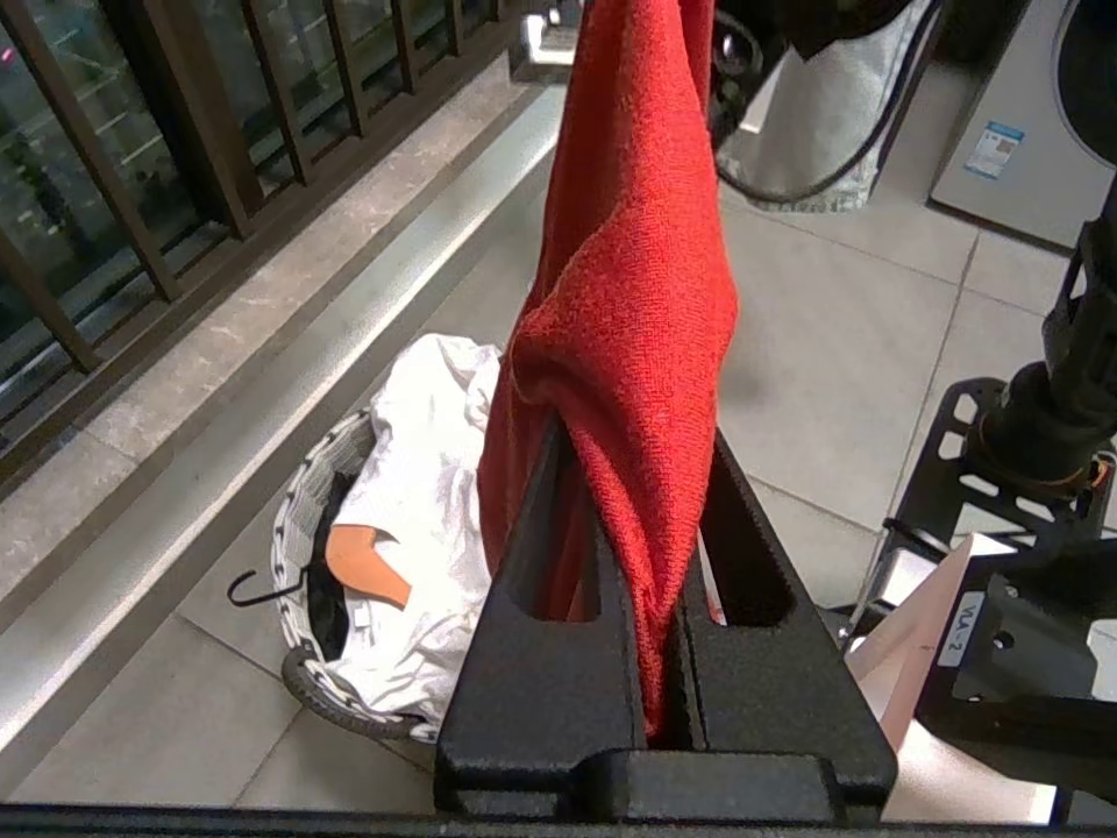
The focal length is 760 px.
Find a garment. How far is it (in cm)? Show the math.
Position in the image: (414, 496)
Edges: (404, 712), (424, 336)
Apparent size = √((424 - 404)² + (712 - 336)²) = 377 px
Physical size ≈ 40.0 cm
Distance = focal length × physical size / apparent size = 760 × 40.0 / 377 = 80.6 cm
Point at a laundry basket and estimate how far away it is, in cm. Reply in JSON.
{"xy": [338, 457], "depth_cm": 83.8}
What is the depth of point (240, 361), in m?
0.961
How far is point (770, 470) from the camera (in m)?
1.231
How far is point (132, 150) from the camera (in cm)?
87.6
